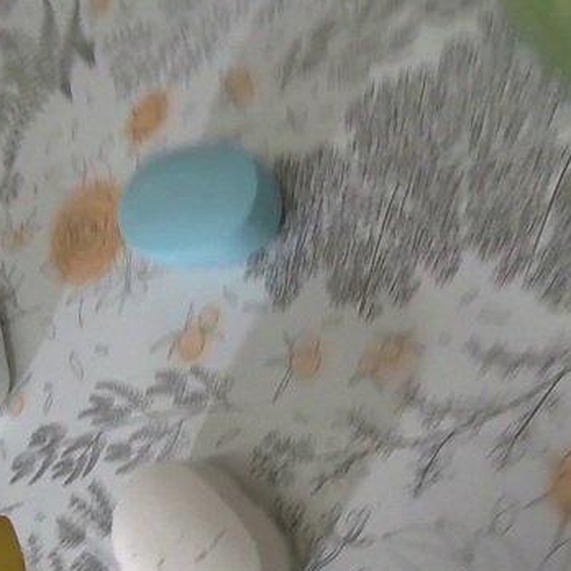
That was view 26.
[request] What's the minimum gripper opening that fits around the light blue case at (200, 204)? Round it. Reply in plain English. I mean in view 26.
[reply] The true width of the light blue case at (200, 204) is 0.06m.
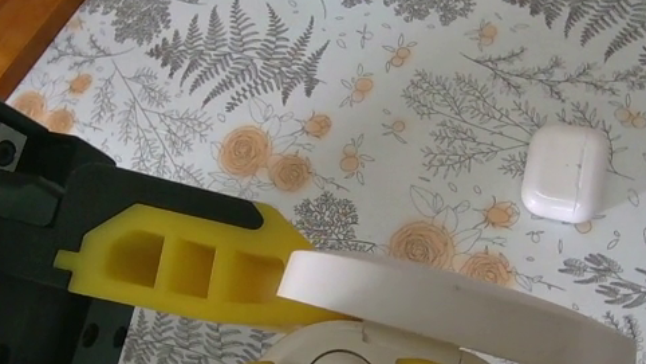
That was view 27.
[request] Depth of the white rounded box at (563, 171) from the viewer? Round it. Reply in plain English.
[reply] In this image, the depth of the white rounded box at (563, 171) is roughly 0.30m.
